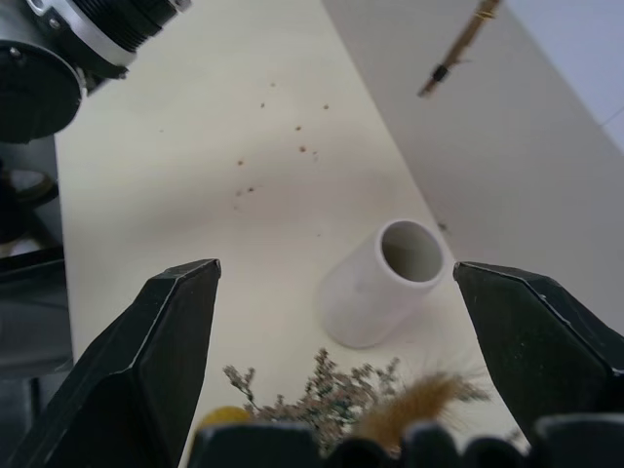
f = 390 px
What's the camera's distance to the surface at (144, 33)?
230 millimeters
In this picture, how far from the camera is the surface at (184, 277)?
80 millimeters
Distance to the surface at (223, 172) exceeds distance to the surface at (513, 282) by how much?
345 millimeters
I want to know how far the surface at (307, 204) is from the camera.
431 millimeters
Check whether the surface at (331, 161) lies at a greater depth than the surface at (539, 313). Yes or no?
Yes
